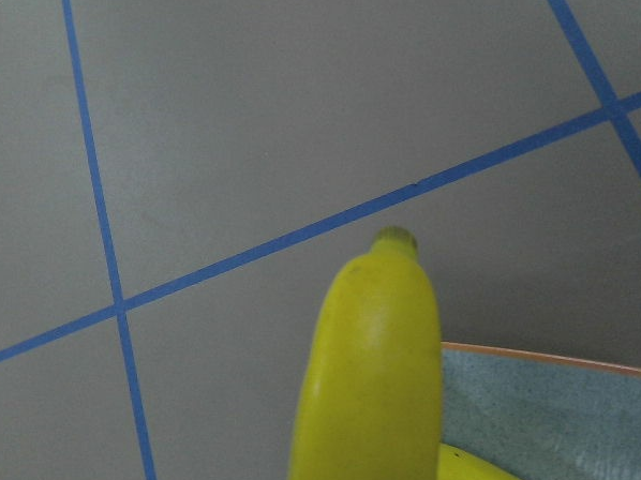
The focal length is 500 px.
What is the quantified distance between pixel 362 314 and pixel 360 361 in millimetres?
12

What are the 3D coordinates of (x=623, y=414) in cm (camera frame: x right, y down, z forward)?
(15.3, 8.8, 25.2)

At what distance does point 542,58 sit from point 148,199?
33.3 centimetres

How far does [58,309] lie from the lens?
0.454 m

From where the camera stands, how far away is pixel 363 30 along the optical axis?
0.399 m

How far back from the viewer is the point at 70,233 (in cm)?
46.5

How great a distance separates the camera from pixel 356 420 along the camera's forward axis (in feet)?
0.366

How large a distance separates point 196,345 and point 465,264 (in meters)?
0.218

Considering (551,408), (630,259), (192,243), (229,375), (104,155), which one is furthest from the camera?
(104,155)

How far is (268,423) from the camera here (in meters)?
0.367

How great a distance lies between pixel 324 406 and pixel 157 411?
330 millimetres

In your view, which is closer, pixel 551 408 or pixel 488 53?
pixel 551 408

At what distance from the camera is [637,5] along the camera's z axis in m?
0.334

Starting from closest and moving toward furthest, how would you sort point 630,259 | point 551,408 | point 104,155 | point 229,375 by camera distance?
point 551,408 < point 630,259 < point 229,375 < point 104,155

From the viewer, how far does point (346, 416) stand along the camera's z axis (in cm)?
11.3

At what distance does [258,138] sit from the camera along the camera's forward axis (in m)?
0.414

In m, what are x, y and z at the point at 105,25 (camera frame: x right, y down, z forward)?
(-0.216, -0.216, 0.498)

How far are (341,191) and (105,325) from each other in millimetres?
239

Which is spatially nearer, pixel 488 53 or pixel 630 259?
pixel 630 259

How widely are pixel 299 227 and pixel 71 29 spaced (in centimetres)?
34.5

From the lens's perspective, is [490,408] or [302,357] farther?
[302,357]

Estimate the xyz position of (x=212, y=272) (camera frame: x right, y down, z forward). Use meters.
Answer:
(-0.088, 0.027, 0.406)

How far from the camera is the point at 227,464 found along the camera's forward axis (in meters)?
0.372
